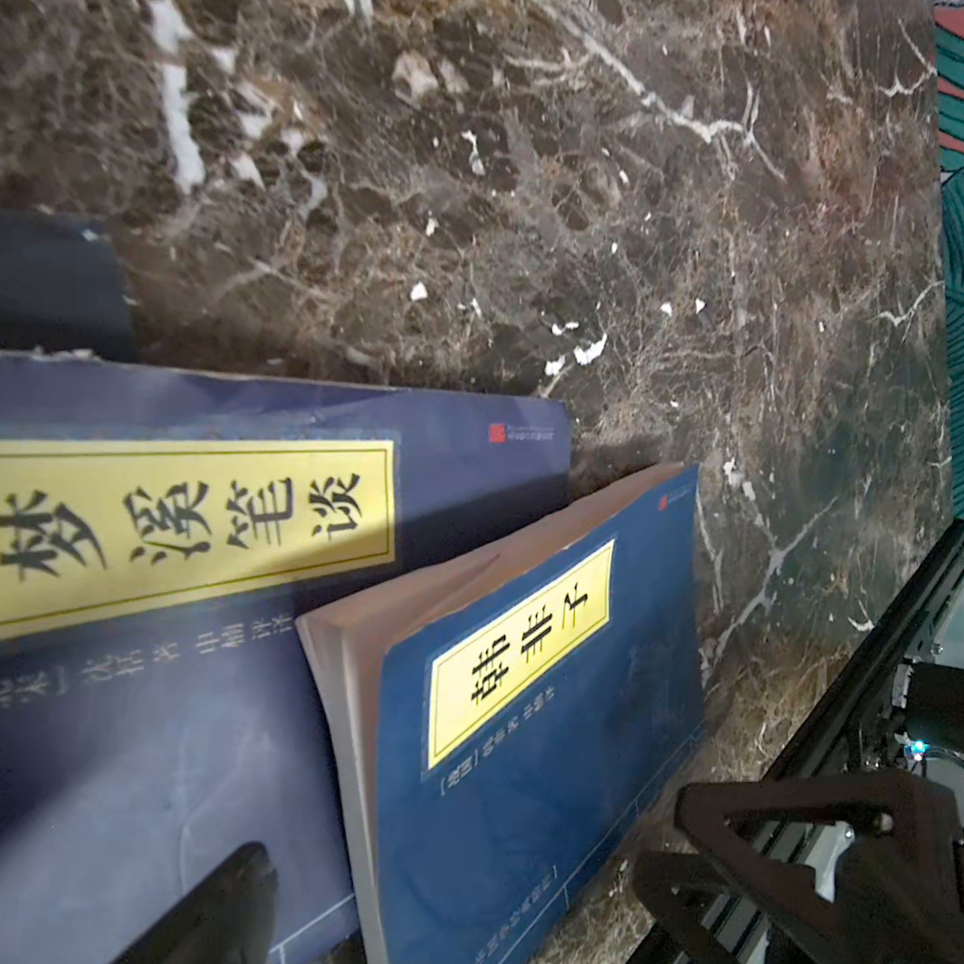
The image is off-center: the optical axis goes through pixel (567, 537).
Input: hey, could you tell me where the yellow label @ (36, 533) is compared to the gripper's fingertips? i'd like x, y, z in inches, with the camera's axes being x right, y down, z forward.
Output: (-3.4, -1.9, 0.3)
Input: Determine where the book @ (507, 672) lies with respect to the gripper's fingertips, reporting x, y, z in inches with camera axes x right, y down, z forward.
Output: (-0.5, -0.5, 3.1)
